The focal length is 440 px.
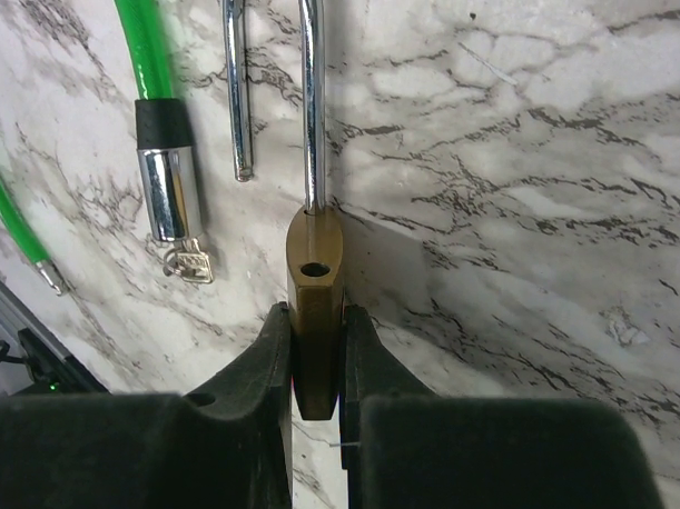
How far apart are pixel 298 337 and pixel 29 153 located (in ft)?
0.966

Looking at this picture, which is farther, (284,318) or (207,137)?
(207,137)

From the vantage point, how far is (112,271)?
28.8 centimetres

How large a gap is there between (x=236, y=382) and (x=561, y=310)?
8.7 centimetres

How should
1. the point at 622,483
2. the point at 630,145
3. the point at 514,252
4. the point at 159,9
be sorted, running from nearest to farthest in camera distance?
the point at 622,483 → the point at 630,145 → the point at 514,252 → the point at 159,9

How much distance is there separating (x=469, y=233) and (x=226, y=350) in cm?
15.7

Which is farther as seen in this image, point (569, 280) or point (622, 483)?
point (569, 280)

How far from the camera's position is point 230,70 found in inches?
6.06

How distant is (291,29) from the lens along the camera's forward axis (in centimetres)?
13.8

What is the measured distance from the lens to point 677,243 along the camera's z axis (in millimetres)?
96

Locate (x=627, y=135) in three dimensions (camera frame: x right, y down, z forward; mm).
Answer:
(63, -26, 94)

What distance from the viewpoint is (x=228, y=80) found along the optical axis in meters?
0.156

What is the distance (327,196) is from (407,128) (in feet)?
0.130

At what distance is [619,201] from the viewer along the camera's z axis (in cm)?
10.0

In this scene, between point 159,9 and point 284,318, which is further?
point 159,9

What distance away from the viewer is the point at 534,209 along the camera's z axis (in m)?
0.112

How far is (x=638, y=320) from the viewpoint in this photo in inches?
4.17

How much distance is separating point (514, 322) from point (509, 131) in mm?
55

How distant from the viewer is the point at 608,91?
0.094 metres

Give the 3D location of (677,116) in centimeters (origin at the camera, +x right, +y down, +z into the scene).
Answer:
(7.0, -2.9, 8.8)

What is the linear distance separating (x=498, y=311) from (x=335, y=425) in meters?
0.105

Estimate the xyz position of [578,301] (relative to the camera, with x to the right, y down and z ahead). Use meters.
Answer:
(0.063, 0.012, 0.113)

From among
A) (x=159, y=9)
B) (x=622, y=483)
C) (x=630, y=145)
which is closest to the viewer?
(x=622, y=483)
